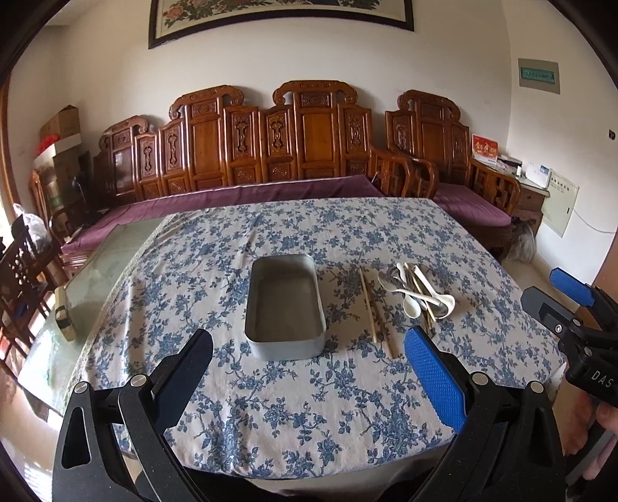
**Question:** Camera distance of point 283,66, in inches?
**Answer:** That's 43.2 in.

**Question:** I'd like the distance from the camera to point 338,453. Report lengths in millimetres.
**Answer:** Somewhere near 229 mm.

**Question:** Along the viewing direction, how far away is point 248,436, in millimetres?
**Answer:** The depth is 246 mm.

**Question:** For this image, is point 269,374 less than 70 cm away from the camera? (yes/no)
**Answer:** Yes.

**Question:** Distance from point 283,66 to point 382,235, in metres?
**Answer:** 1.281 m or so.

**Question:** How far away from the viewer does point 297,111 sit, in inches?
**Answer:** Somewhere near 48.6 in.

